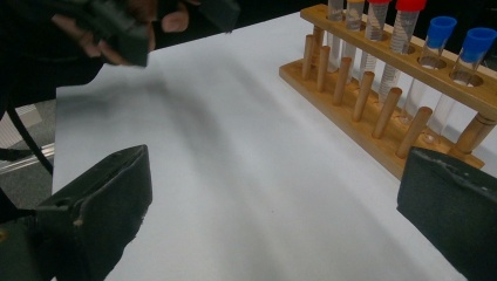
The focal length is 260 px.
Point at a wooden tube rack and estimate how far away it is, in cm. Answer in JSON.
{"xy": [300, 73], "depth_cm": 34.6}
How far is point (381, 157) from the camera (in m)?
0.249
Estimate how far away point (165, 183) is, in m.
0.255
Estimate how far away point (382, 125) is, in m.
0.244
